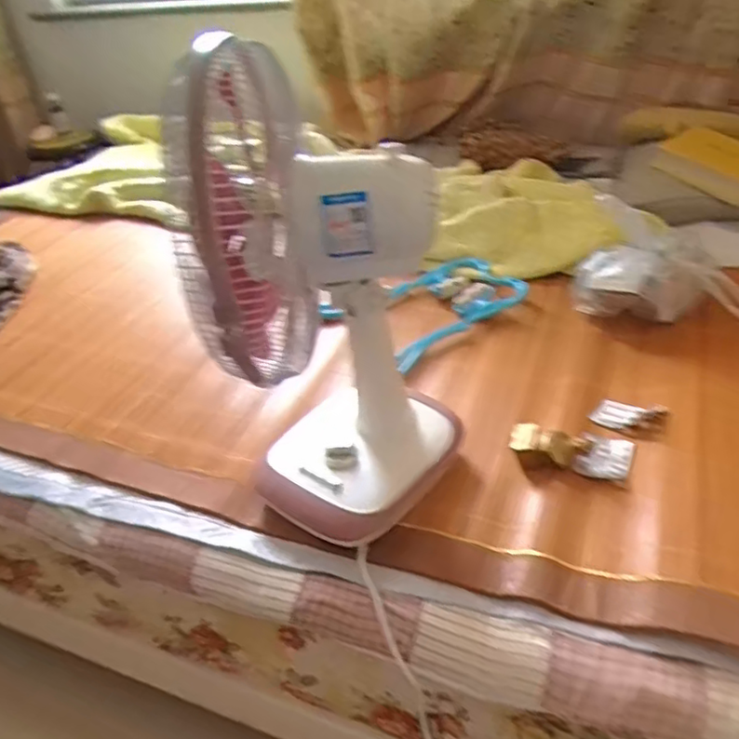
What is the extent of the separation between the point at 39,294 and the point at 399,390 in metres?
0.946

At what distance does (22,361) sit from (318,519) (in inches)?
27.43

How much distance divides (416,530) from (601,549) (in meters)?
0.207

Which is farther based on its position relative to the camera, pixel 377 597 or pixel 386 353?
pixel 386 353

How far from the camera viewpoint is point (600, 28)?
1647mm

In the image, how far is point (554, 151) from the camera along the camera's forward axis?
1.604 m

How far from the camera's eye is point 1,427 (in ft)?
3.130

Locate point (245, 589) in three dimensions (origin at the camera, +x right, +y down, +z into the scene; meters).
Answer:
(-0.144, 0.255, 0.736)

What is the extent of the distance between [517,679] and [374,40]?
1.613 metres

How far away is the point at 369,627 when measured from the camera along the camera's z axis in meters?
0.691

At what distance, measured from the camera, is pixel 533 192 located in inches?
52.11

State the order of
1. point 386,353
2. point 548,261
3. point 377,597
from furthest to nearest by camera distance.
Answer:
point 548,261
point 386,353
point 377,597

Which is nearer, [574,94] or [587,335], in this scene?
[587,335]

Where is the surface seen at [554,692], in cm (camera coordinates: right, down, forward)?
(17.7, 31.0, 61.0)

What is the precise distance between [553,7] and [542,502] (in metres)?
1.407

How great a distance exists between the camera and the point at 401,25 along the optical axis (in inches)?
66.89

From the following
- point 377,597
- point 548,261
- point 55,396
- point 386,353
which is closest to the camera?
point 377,597

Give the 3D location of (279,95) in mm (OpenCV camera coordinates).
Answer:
(-98, -300, 697)

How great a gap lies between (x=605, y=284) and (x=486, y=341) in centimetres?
21.1

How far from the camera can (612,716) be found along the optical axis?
595mm

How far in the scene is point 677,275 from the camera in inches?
39.56

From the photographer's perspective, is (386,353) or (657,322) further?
(657,322)

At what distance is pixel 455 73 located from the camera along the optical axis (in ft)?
5.871
